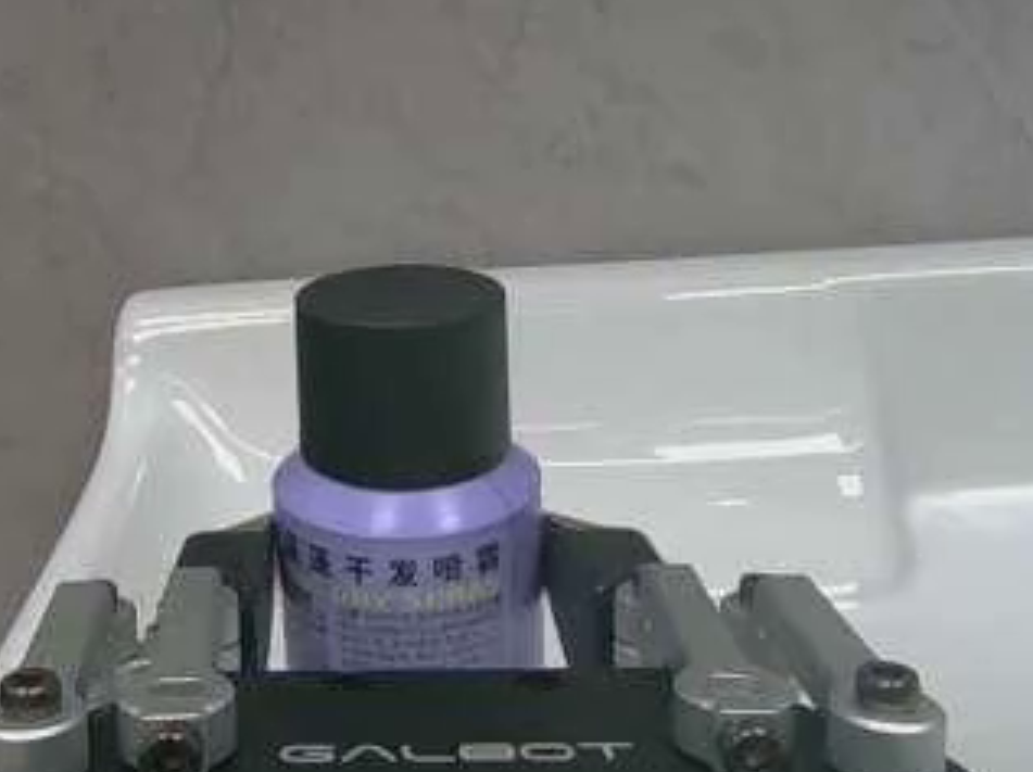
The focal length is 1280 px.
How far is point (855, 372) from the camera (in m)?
0.351
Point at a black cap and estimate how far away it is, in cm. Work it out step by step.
Position in the image: (402, 343)
Edges: (298, 380), (506, 372)
Span in the image = sqrt((506 - 298)^2 + (380 - 372)^2) = 208 px
Physical span ≈ 3.2 cm
Depth = focal length * physical span / span in the image = 1280 * 3.2 / 208 = 19.7 cm
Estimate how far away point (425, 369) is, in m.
0.188
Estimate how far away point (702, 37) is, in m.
0.358
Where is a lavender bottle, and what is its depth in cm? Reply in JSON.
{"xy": [402, 490], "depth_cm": 19.1}
